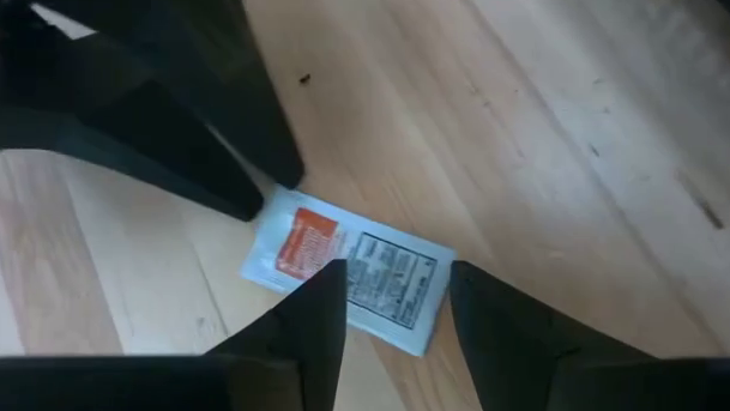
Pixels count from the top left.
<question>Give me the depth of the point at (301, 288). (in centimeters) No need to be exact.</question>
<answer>About 9 centimeters.</answer>
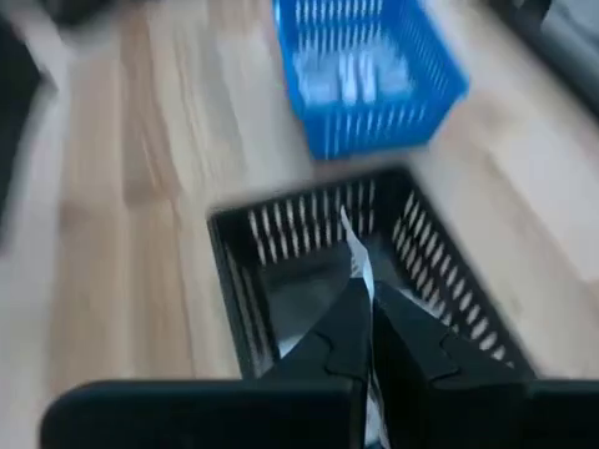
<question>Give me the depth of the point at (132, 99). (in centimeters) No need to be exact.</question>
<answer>About 35 centimeters.</answer>
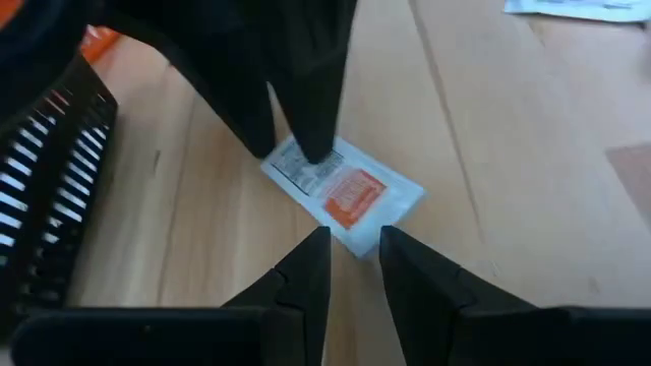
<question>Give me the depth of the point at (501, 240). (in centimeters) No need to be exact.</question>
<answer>About 10 centimeters.</answer>
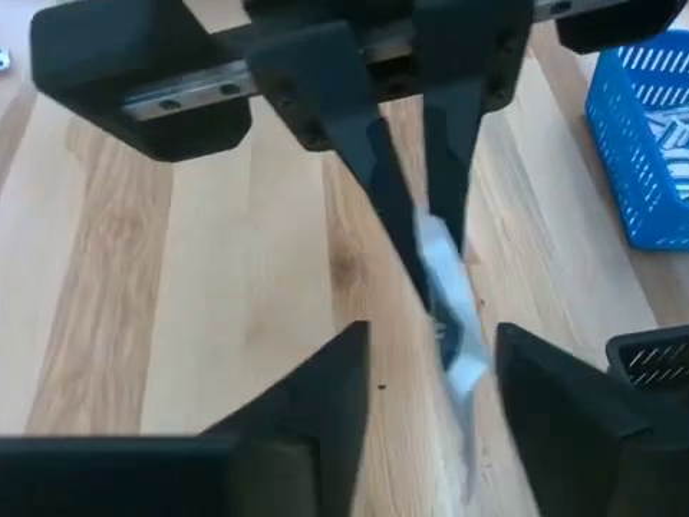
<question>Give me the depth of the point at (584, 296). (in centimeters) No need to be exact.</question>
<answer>About 25 centimeters.</answer>
